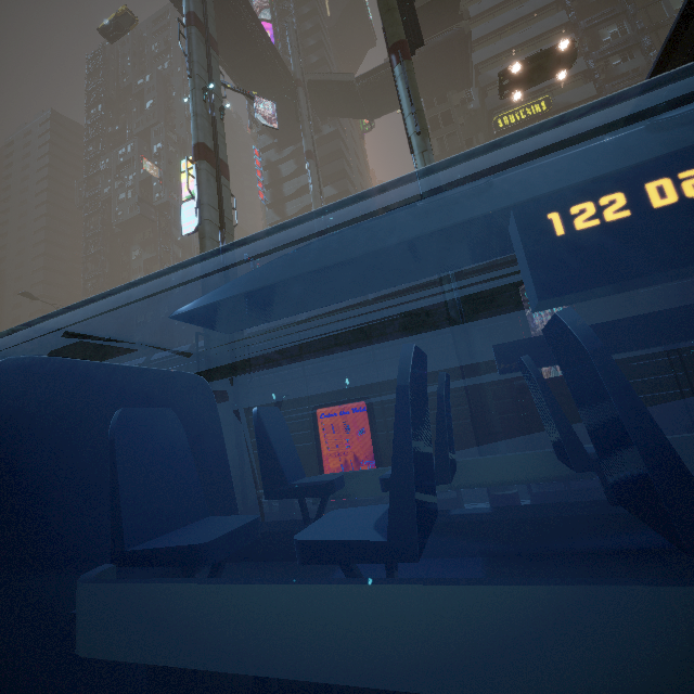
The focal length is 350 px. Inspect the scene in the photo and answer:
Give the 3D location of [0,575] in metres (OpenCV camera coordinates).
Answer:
(-1.94, 1.28, 1.94)

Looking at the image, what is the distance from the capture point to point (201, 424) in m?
3.54

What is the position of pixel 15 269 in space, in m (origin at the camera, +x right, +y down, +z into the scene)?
(-69.16, -16.19, 72.44)

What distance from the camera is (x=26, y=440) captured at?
2.18 metres

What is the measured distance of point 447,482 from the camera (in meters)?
2.23

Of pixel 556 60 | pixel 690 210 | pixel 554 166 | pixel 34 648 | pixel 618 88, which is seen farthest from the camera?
pixel 618 88

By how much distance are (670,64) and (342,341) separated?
21.3m

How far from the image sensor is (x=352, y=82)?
36594 mm

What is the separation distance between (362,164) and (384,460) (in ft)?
160

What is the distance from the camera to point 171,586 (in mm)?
1135

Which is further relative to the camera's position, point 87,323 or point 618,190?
point 87,323

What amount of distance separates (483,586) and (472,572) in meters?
1.32

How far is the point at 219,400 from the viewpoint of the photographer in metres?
15.0

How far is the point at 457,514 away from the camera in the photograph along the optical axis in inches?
95.0

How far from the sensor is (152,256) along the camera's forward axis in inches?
2276

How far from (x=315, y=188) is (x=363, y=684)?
36966mm

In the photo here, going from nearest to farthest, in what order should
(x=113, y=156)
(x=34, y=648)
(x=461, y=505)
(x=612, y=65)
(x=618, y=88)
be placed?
(x=34, y=648), (x=461, y=505), (x=618, y=88), (x=612, y=65), (x=113, y=156)

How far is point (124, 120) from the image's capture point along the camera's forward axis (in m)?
66.8

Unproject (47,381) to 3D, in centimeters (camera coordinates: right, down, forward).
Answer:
(-204, 23, 236)

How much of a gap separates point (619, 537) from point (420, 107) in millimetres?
16006

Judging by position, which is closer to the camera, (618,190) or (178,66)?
(618,190)

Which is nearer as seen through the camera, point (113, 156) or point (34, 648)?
point (34, 648)

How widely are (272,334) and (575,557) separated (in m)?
29.5
